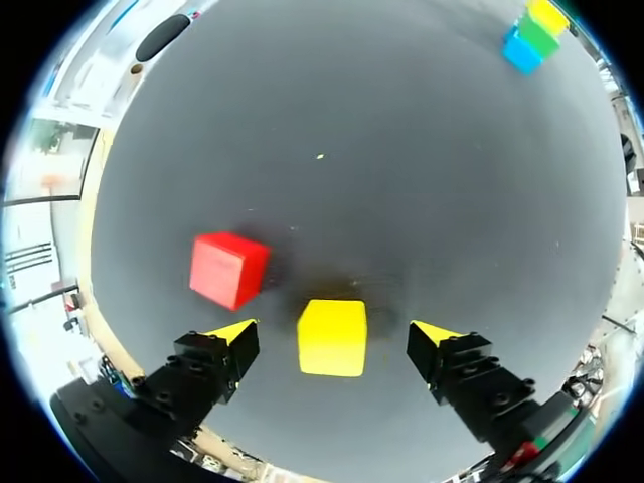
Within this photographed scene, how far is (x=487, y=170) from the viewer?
0.096 metres

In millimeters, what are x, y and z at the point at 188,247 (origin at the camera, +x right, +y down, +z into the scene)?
(-98, 1, 122)

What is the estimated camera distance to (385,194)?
0.106 metres

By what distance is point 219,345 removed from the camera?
6.8 centimetres

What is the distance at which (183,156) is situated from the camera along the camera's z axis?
0.377ft

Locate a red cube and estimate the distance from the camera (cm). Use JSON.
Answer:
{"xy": [229, 270], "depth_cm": 8.8}

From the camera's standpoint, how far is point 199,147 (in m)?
0.113

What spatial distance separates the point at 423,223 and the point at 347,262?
46 mm

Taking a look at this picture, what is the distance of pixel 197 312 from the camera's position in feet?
0.418

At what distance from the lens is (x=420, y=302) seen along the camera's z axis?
0.111 m

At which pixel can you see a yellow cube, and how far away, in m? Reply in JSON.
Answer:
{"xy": [331, 337], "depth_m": 0.085}

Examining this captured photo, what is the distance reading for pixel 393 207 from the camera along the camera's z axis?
10.6cm

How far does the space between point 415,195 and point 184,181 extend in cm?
14.8

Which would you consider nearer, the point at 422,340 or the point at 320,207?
the point at 422,340

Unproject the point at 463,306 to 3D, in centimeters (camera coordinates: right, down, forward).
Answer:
(8.0, 3.7, 10.8)

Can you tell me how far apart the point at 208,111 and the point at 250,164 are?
63 millimetres

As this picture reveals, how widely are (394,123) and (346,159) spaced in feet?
0.117

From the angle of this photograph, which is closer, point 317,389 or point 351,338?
point 351,338

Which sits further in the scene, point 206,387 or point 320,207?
point 320,207
